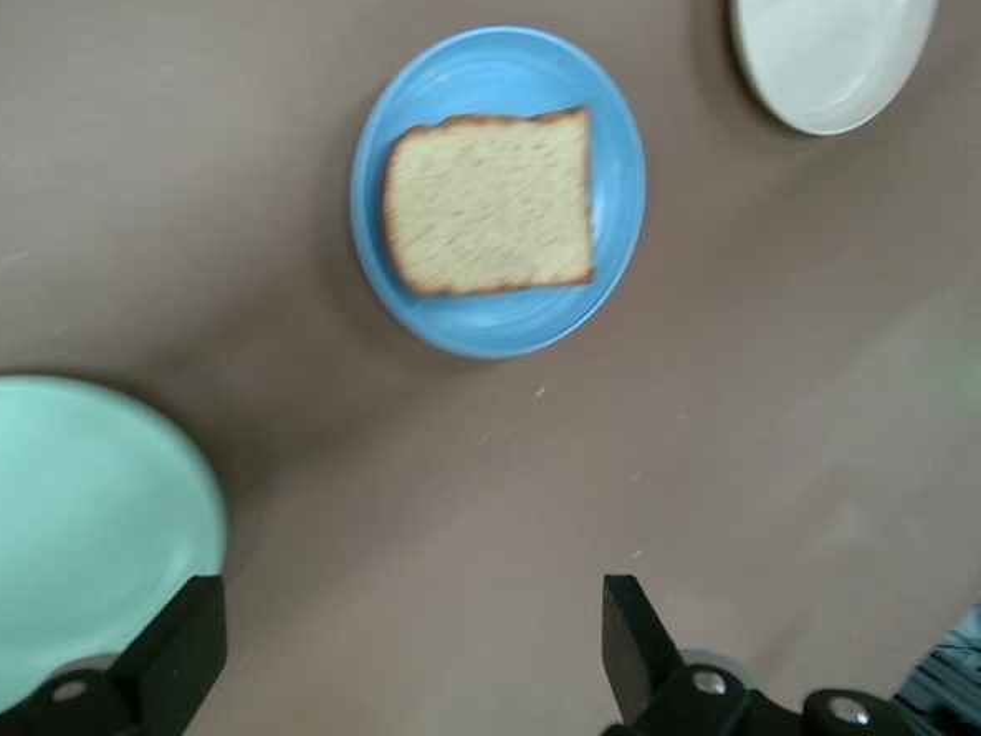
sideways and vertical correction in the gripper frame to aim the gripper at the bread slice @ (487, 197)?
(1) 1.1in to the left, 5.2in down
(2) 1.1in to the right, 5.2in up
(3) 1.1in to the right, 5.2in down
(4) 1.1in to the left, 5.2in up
2
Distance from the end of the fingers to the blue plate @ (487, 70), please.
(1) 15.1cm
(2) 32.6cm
2
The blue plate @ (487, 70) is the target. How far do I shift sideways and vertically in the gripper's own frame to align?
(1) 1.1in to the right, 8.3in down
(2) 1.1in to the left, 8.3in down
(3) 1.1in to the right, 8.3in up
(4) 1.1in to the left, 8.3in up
3
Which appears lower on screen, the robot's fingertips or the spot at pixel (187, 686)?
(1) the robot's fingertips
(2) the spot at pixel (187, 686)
2
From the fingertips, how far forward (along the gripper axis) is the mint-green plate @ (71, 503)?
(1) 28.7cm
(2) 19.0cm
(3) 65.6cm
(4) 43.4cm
2
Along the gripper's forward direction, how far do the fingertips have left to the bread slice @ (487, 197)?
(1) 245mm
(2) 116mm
1
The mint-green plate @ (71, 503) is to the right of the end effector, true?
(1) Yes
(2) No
2
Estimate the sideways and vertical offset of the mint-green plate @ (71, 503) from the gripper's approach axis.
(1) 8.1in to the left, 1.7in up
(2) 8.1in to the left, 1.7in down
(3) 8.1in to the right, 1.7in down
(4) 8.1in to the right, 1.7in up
2
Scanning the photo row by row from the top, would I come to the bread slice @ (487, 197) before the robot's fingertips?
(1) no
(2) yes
2
